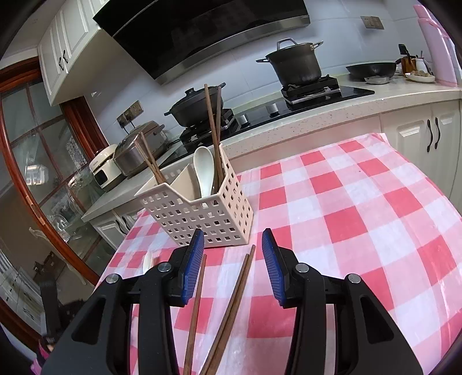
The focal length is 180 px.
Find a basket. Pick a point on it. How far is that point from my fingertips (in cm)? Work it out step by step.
Where the fingertips would meet: at (233, 240), depth ≈ 12.9 cm
Basket: at (223, 215), depth ≈ 24.6 cm
Forward = object depth − fingertip depth = 24.6 − 12.9 = 11.7 cm
Right of the fingertips ≈ -1.3 cm
Down from the fingertips ≈ -0.2 cm
Straight-line distance = √(forward² + right² + down²) = √(11.7² + (-1.3)² + (-0.2)²) = 11.8 cm
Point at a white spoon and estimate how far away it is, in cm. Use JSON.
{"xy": [202, 159], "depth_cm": 27.8}
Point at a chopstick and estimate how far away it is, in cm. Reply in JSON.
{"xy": [191, 336], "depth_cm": 17.2}
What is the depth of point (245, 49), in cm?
73.8
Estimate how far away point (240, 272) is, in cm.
23.4
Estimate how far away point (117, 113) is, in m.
1.029
